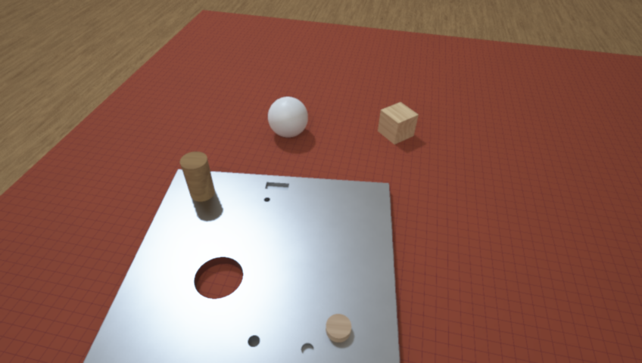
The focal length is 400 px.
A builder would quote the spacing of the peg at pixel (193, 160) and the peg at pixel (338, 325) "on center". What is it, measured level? Around 176 mm
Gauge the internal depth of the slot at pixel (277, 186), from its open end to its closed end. Around 4 mm
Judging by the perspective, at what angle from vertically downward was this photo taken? Around 45 degrees
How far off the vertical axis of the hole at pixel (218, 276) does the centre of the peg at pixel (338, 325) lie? Around 98 mm
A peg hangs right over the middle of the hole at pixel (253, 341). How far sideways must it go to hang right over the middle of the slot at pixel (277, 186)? Around 146 mm
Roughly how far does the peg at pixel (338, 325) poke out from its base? Around 6 mm
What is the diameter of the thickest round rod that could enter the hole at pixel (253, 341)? Around 8 mm
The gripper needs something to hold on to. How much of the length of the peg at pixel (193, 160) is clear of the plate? Around 39 mm
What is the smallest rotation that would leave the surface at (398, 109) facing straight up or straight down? Around 0 degrees
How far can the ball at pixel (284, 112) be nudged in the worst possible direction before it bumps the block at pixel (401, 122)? Around 79 mm
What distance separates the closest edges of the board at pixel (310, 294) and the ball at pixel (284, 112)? Around 59 mm
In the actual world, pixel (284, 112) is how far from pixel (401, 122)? Around 122 mm
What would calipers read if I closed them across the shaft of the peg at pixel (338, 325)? Around 17 mm
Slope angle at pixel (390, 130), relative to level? Around 90 degrees
